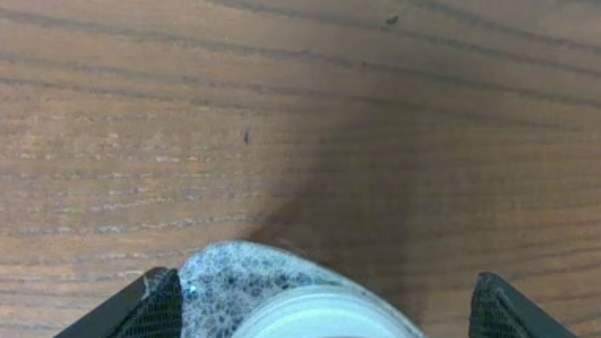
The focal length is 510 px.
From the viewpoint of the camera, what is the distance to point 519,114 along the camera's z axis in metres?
0.228

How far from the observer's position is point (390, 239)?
0.718 ft

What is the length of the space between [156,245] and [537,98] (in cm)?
18.0

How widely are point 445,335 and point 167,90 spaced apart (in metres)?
0.158

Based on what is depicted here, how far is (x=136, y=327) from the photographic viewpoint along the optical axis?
0.079 metres

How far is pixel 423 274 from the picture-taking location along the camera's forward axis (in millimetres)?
217

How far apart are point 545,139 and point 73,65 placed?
0.706 ft

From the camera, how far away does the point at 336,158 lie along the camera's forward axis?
0.736 ft

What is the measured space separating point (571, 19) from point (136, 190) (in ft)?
0.710

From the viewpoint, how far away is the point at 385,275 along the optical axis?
217 millimetres

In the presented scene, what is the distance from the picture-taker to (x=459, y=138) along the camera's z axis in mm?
226

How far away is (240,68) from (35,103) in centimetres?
9.1

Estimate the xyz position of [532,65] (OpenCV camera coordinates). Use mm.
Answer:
(109, -48, 232)

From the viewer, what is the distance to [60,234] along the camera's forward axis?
218 mm

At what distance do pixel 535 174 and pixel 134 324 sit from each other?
0.196m

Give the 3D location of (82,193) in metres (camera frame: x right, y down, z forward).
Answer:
(-0.092, 0.010, 0.221)

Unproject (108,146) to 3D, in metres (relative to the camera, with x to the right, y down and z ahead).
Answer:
(-0.083, -0.010, 0.224)

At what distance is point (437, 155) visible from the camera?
0.225 m
